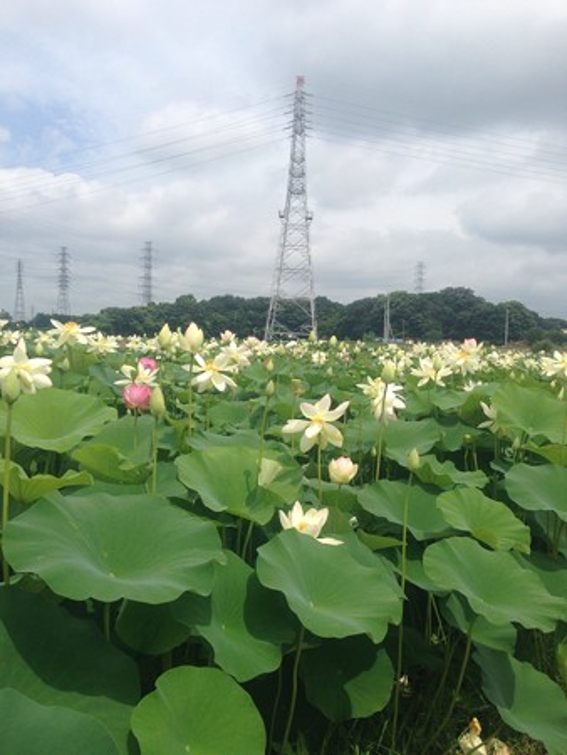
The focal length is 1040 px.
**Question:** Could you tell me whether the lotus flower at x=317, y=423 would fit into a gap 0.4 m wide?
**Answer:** yes

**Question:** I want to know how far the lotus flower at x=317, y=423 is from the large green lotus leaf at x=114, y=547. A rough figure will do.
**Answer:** About 0.8 m, straight-line.

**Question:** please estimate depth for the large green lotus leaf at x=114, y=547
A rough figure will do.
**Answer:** I'd estimate 2.4 m.

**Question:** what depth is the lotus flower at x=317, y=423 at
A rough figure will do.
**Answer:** Its depth is about 3.0 m.

